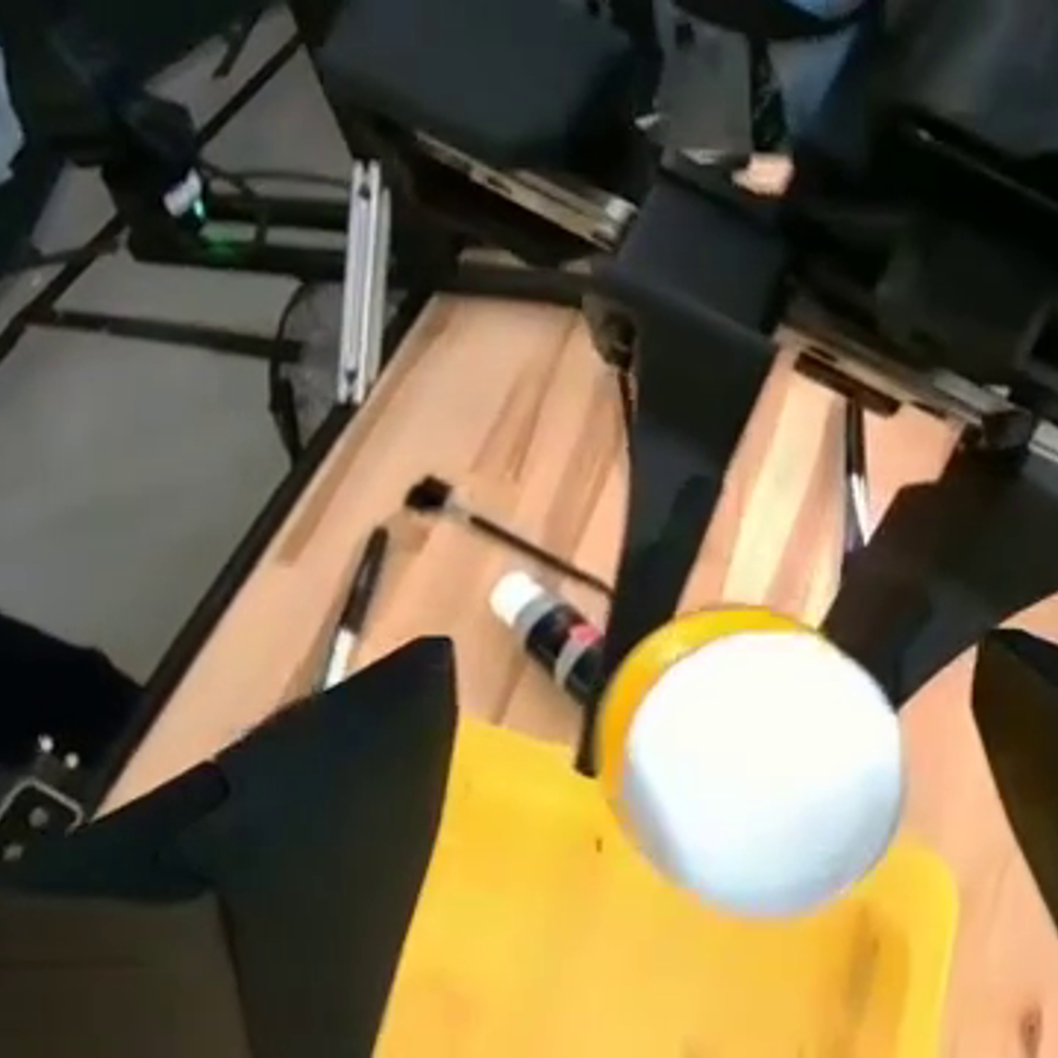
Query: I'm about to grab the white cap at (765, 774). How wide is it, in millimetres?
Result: About 26 millimetres
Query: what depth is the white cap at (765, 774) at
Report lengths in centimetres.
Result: About 8.8 centimetres
